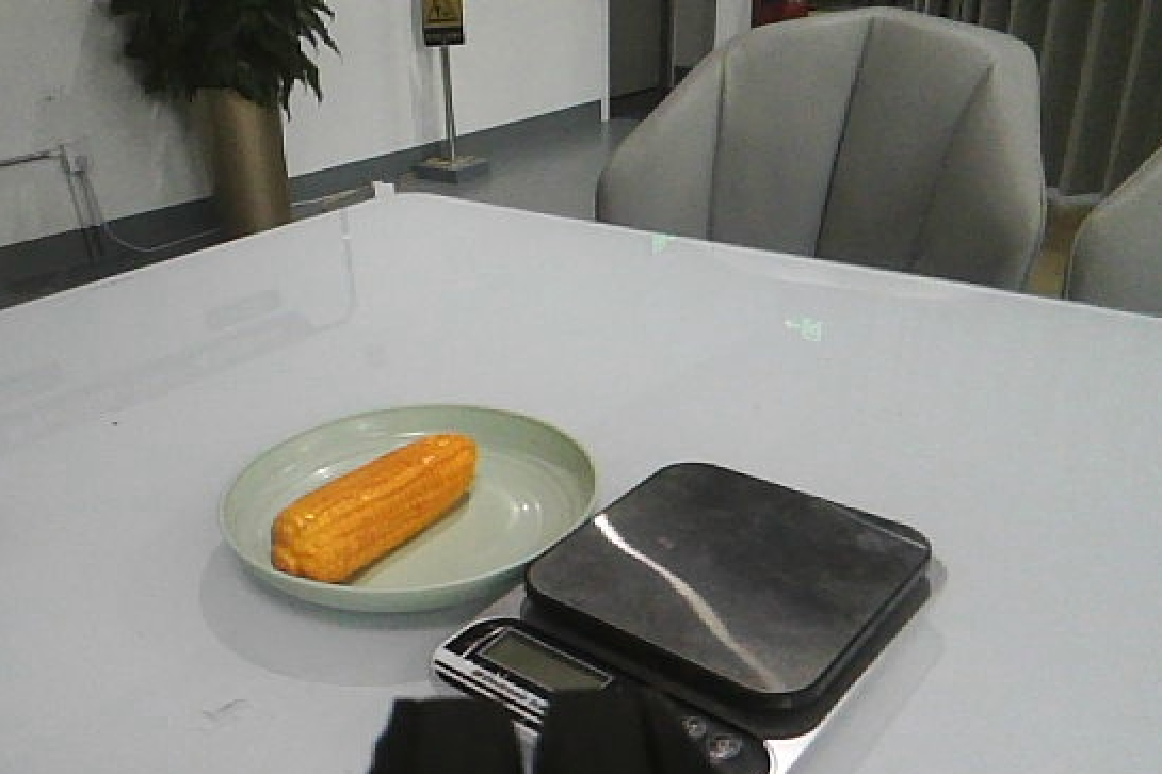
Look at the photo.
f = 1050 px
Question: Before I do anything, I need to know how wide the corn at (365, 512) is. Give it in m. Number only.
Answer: 0.043

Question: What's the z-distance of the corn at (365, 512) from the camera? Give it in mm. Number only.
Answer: 507

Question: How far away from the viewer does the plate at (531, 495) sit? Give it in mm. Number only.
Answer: 573

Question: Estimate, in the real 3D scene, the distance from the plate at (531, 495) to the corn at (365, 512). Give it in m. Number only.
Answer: 0.106

